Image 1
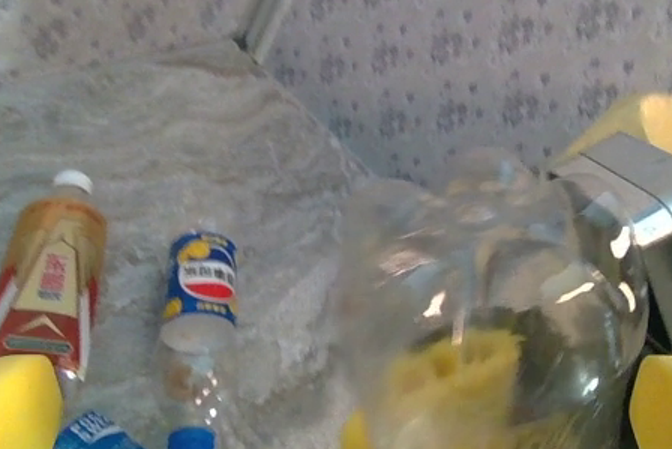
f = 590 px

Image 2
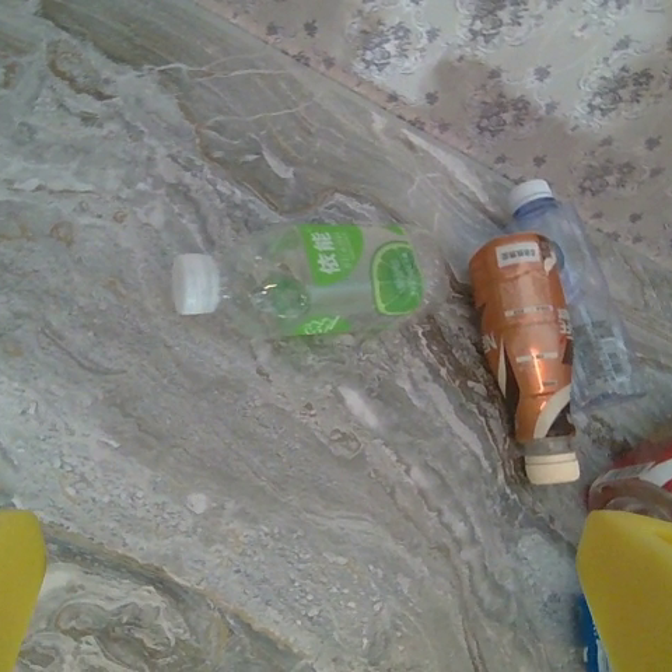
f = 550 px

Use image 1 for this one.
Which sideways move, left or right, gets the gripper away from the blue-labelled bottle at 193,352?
Right
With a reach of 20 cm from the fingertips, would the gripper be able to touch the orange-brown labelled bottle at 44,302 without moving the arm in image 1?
No
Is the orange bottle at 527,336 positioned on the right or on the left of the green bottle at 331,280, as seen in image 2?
Right
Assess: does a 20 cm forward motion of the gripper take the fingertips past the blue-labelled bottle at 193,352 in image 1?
No
